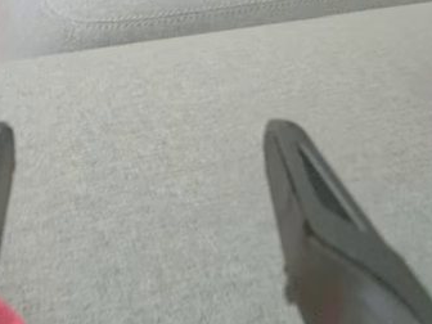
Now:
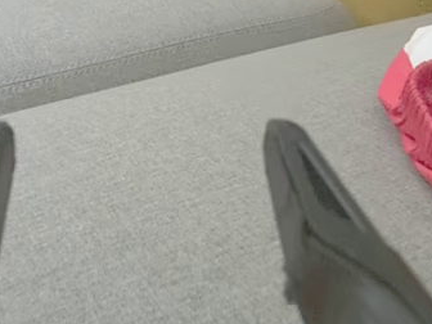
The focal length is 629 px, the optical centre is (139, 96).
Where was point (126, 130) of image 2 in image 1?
[295, 56]
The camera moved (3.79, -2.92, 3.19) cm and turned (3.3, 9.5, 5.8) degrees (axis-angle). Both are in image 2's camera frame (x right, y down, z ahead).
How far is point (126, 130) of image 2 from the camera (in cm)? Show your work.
Match in image 1: (295, 56)
Lens distortion: small
Corrected for the turn = (295, 56) rotated by (-3.3, -9.5, -5.8) degrees = (185, 83)
Shift in x = 185 − 126 = 59 px
Pixels from centre = 185 − 139 = 46 px
Depth = (focal length × move right − pixels from centre × move ahead) / shift = (629 × 3.79 − 46 × 3.19) / 59 = (2383.91 − 146.74) / 59 = 2237.17 / 59 = 37.9 cm
